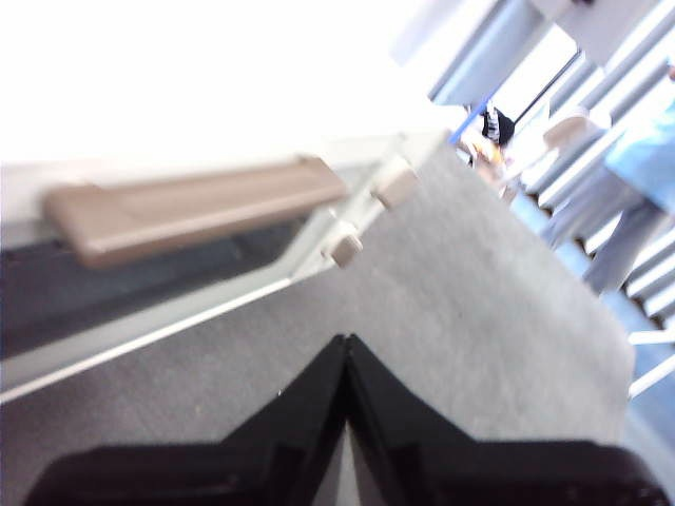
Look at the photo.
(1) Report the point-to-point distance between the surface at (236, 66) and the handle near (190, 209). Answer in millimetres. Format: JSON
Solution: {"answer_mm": 93}
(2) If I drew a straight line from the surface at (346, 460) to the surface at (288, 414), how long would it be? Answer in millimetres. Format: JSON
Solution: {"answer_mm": 319}
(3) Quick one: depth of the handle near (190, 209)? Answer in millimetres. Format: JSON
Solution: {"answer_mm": 187}
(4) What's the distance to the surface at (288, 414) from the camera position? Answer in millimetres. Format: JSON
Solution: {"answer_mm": 87}
